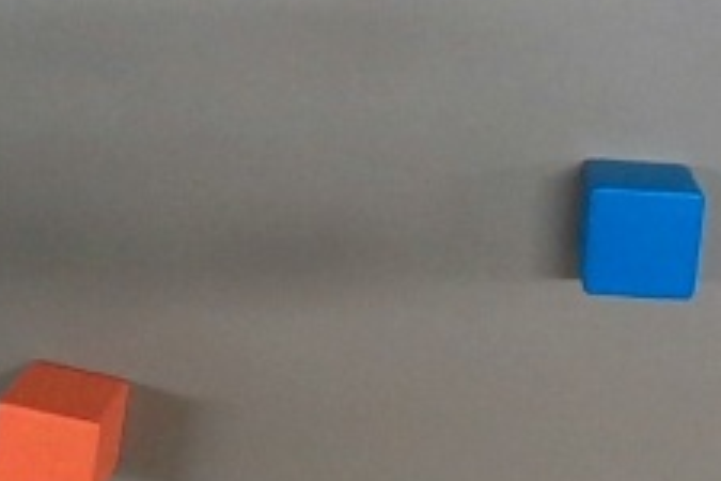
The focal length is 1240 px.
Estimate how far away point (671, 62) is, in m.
0.561
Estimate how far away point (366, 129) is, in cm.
57.2
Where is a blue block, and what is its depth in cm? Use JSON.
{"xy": [642, 229], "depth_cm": 53.3}
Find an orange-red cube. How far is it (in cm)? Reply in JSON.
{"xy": [56, 440], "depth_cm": 56.6}
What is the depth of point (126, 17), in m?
0.558
